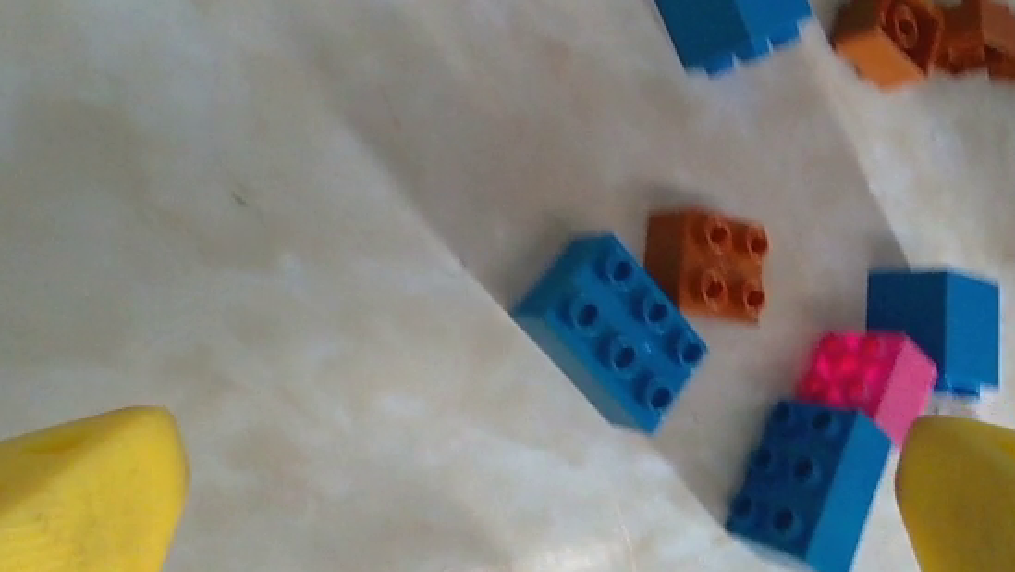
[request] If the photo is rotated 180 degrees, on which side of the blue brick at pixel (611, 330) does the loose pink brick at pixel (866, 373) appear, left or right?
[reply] left
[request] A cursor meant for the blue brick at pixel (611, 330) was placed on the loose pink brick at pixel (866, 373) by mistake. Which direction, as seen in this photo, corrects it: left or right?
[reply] left
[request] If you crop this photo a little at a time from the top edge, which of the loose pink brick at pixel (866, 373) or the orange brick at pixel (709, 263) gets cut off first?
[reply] the orange brick
